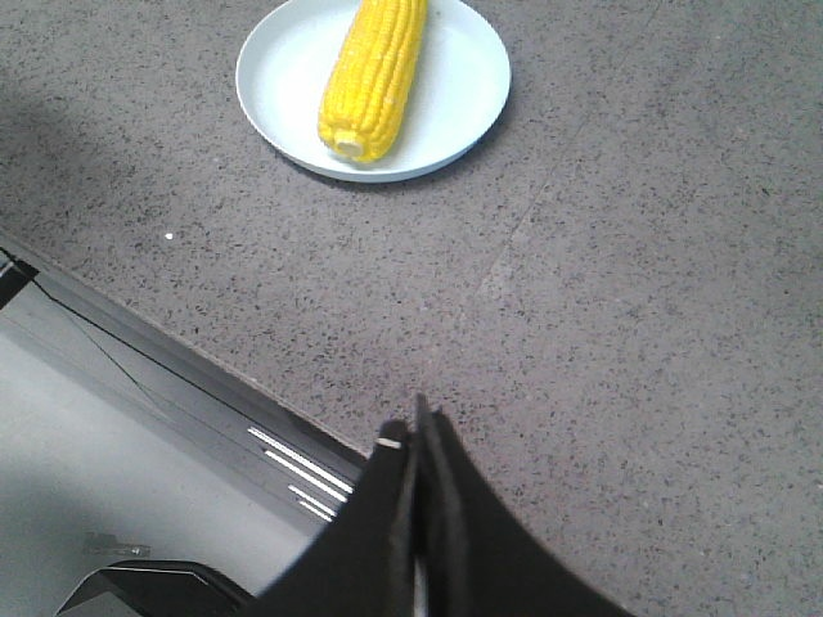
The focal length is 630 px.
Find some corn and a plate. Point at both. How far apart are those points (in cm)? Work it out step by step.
Corn: pixel (373, 76), depth ≈ 38.7 cm
Plate: pixel (287, 58), depth ≈ 45.6 cm
Gap in the image plane ≈ 7.5 cm
Depth gap = 45.6 − 38.7 = 6.9 cm
Distance = √(gap in the image plane² + depth gap²) = √(7.5² + 6.9²) = 10.2 cm
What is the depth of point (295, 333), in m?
0.353
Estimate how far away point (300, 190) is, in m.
0.402
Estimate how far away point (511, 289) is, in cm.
36.9
